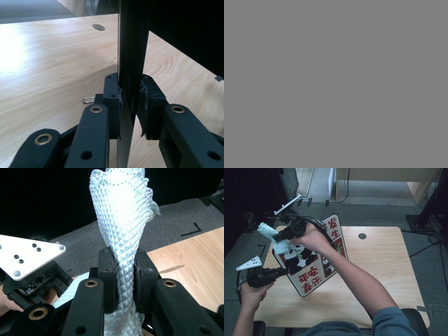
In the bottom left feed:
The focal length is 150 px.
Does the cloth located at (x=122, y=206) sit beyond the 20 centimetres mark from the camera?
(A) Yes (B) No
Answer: B
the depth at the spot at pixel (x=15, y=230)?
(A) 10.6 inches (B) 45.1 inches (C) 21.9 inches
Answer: B
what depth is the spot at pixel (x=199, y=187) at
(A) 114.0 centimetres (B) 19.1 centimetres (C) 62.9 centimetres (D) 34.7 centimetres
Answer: A
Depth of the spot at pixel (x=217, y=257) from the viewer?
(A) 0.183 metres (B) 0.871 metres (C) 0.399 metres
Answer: C
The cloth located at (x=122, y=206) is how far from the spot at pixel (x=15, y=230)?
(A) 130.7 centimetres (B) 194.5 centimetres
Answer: A
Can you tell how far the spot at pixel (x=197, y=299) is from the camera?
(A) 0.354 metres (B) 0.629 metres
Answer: A
